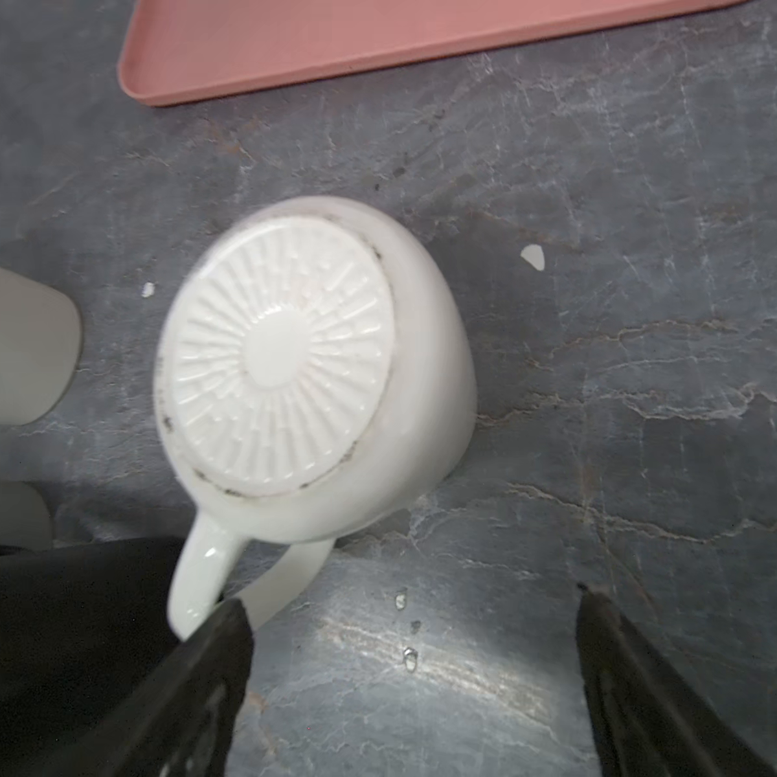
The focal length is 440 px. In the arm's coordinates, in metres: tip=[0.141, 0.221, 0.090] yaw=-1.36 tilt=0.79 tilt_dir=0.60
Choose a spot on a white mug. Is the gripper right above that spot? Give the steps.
White mug: at (314, 379)
Going straight down, the gripper lands at: (484, 565)
Gap right in the image ~ -0.022 m
Gap up in the image ~ 0.051 m
Image right, in the arm's axes = (cos(yaw), sin(yaw)) = (cos(-1.36), sin(-1.36)) = (0.209, -0.978)
Image up, in the arm's axes = (-sin(yaw), cos(yaw)) = (0.978, 0.209)
Move = gap right * image right + gap up * image up = -0.022 * (0.209, -0.978) + 0.051 * (0.978, 0.209) = (0.045, 0.032) m
Goal = tip + move = (0.141, 0.221) + (0.045, 0.032) = (0.186, 0.253) m
Distance to move = sqrt(0.045**2 + 0.032**2) = 0.055 m
Lined up (within 0.02 m)? 0.055 >= 0.02, so no
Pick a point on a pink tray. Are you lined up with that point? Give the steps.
Pink tray: at (202, 50)
Going straight down, the gripper lands at: (484, 565)
Gap right in the image ~ -0.169 m
Gap up in the image ~ 0.287 m
Image right, in the arm's axes = (cos(yaw), sin(yaw)) = (cos(-1.36), sin(-1.36)) = (0.209, -0.978)
Image up, in the arm's axes = (-sin(yaw), cos(yaw)) = (0.978, 0.209)
Move = gap right * image right + gap up * image up = -0.169 * (0.209, -0.978) + 0.287 * (0.978, 0.209) = (0.245, 0.225) m
Goal = tip + move = (0.141, 0.221) + (0.245, 0.225) = (0.386, 0.446) m
Distance to move = sqrt(0.245**2 + 0.225**2) = 0.333 m
Lined up (within 0.02 m)? 0.333 >= 0.02, so no
